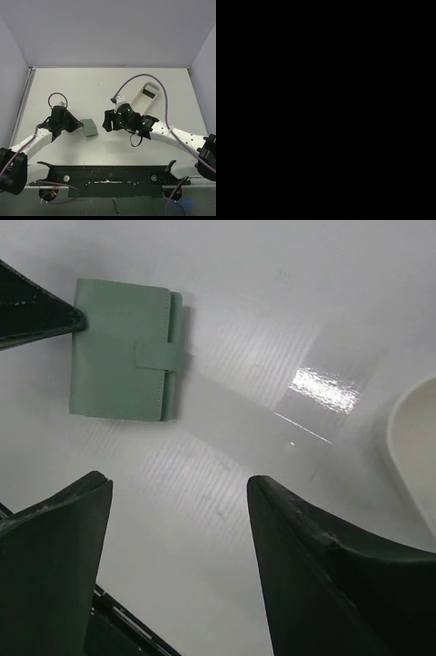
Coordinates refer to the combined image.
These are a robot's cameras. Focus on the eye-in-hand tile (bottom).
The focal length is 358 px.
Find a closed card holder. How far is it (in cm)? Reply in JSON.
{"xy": [124, 347], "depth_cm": 27.4}
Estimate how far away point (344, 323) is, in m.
0.258
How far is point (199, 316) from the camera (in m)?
0.298
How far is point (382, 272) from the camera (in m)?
0.249
